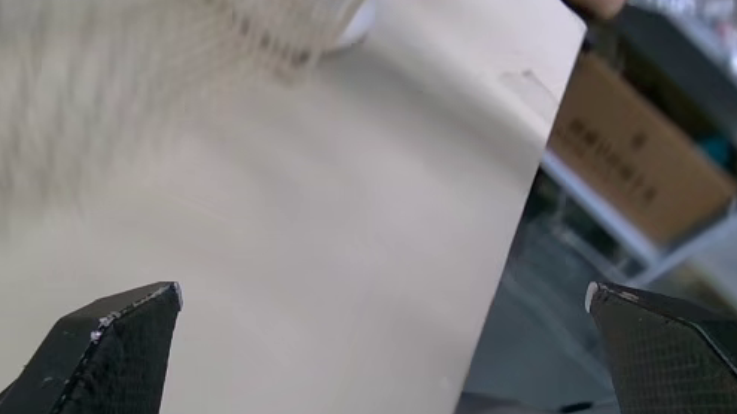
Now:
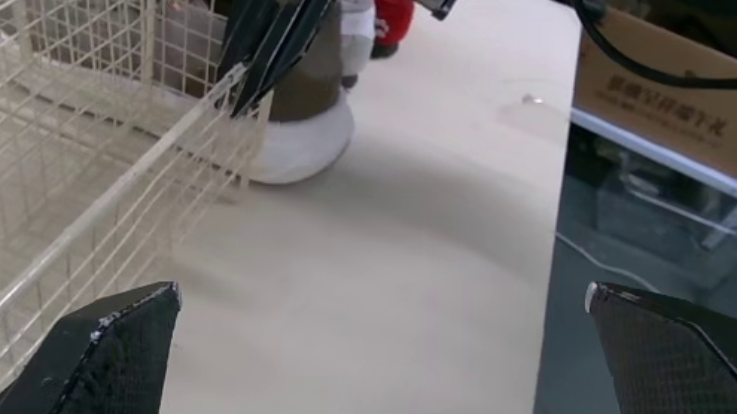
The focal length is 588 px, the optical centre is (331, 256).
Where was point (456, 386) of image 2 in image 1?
[419, 283]
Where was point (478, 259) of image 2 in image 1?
[459, 186]
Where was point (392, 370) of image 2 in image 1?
[362, 248]
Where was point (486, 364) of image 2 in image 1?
[449, 275]
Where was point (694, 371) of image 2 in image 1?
on the gripper
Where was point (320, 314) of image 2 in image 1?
[304, 174]
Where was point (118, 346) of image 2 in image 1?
on the gripper
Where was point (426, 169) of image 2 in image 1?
[428, 92]
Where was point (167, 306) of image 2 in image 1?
on the gripper
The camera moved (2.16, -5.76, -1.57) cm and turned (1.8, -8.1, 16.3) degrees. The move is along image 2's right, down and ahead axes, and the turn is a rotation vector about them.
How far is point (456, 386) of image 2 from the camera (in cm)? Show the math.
Same point in image 1: (419, 283)
Lens distortion: small
With the camera's turn undone = (419, 283) rotated by (-1.8, 8.1, -16.3) degrees = (512, 264)
Parallax in y = 264 − 386 = -122 px
Pixels from centre = 264 − 256 = 8 px
Depth = (focal length × move down − pixels from centre × move ahead) ÷ parallax = (588 × (-5.76) − 8 × (-1.57)) ÷ (-122) = (-3386.88 − (-12.56)) ÷ (-122) = -3374.32 ÷ (-122) = 27.7 cm
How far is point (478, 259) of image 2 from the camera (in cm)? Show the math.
Same point in image 1: (459, 186)
Lens distortion: small
With the camera's turn undone = (459, 186) rotated by (-1.8, 8.1, -16.3) degrees = (524, 156)
Parallax in y = 156 − 259 = -103 px
Pixels from centre = 156 − 256 = -100 px
Depth = (focal length × move down − pixels from centre × move ahead) ÷ parallax = (588 × (-5.76) − (-100) × (-1.57)) ÷ (-103) = (-3386.88 − 157) ÷ (-103) = -3543.88 ÷ (-103) = 34.4 cm
